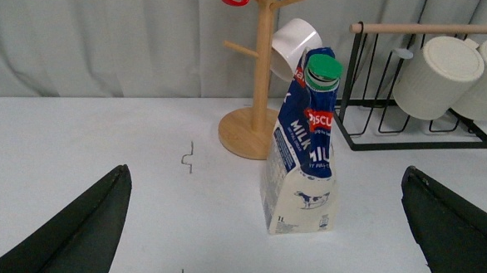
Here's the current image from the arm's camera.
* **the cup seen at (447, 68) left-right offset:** Right: 26.3cm
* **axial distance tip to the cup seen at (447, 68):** 29.7cm
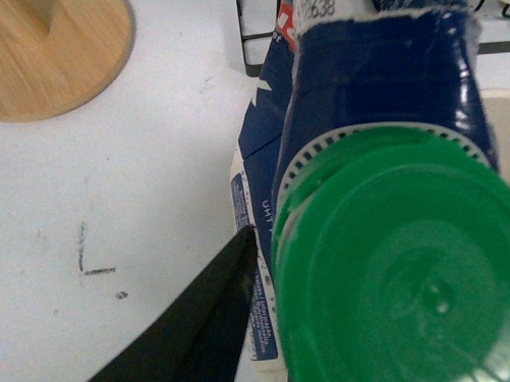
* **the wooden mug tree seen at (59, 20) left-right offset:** Left: 18.3cm
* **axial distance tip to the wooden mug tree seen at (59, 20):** 20.4cm
